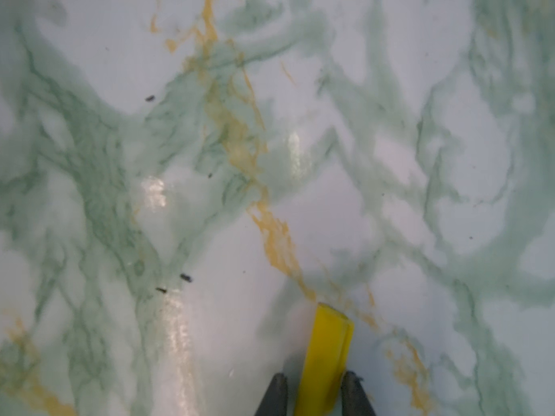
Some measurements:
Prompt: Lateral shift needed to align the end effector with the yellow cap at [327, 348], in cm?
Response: right by 0.7

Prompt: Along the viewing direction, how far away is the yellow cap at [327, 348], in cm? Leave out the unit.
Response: 9.1

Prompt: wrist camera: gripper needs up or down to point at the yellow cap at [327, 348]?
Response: up

